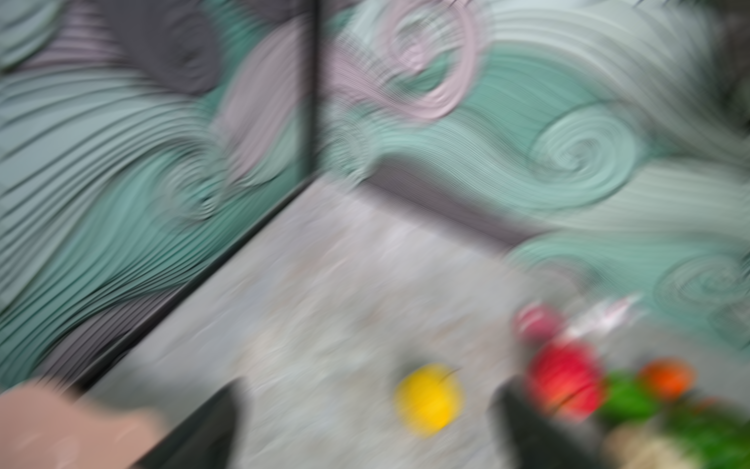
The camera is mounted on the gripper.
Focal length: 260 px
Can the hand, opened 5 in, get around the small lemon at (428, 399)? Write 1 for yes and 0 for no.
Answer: 1
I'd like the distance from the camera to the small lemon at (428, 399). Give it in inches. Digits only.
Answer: 10.3
